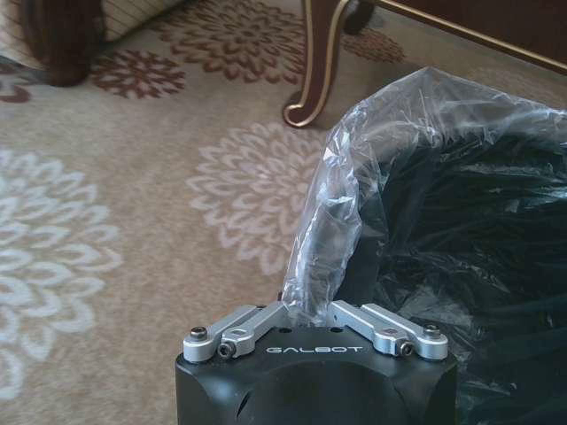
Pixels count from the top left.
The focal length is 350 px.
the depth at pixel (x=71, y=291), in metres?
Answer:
0.477 m.
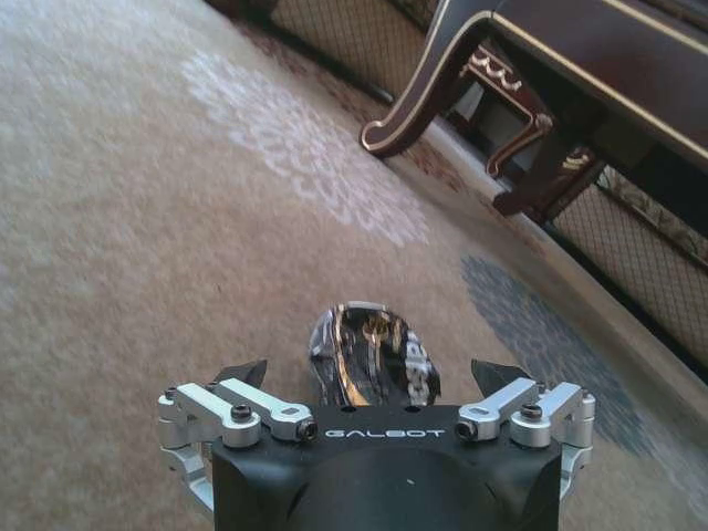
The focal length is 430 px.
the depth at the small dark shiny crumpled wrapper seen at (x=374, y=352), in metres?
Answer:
0.283 m.
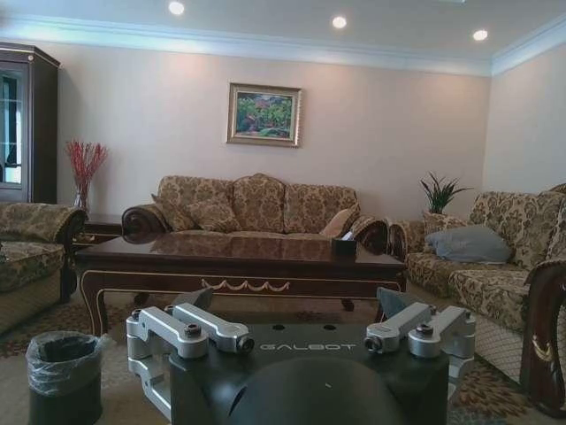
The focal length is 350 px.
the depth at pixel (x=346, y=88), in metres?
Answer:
3.783 m.
